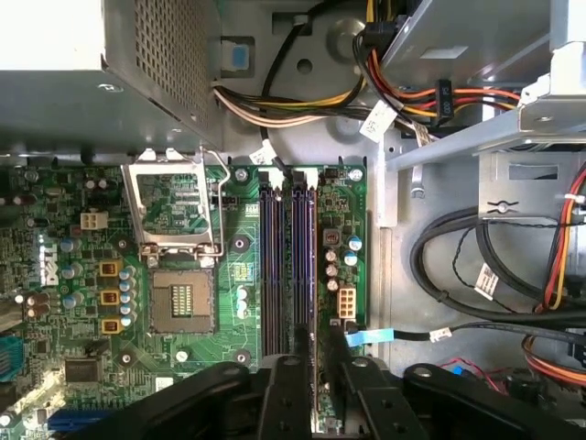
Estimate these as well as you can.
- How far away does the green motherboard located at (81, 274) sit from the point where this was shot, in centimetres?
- 23.2 cm
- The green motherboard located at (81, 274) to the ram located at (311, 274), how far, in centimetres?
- 14.9 cm
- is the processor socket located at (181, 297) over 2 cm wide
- yep
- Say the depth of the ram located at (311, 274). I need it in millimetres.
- 215 mm
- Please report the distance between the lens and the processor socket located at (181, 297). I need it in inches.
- 9.2 in
